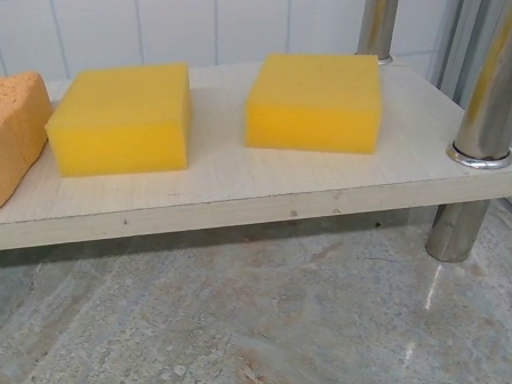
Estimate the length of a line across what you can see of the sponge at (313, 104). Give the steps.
True size ≈ 7.0 cm
Opposite edges: (247, 104), (381, 104)
Apparent size = 381 - 247 = 134 px
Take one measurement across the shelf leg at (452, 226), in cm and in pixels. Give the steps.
True size ≈ 2.5 cm
Opposite edges: (434, 220), (477, 234)
Apparent size = √((477 - 434)² + (234 - 220)²) = 45 px
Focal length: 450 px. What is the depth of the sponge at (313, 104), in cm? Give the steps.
Distance from the camera = focal length × true size / apparent size = 450 × 7.0 / 134 = 23.5 cm
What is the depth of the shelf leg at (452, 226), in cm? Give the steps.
Distance from the camera = focal length × true size / apparent size = 450 × 2.5 / 45 = 25.0 cm
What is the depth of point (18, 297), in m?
0.27
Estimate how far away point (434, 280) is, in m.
0.26
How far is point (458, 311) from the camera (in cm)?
24.0
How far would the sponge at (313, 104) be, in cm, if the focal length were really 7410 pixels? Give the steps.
Distance from the camera = focal length × true size / apparent size = 7410 × 7.0 / 134 = 387.1 cm
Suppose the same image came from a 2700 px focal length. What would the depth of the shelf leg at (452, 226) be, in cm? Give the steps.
Distance from the camera = focal length × true size / apparent size = 2700 × 2.5 / 45 = 150.0 cm
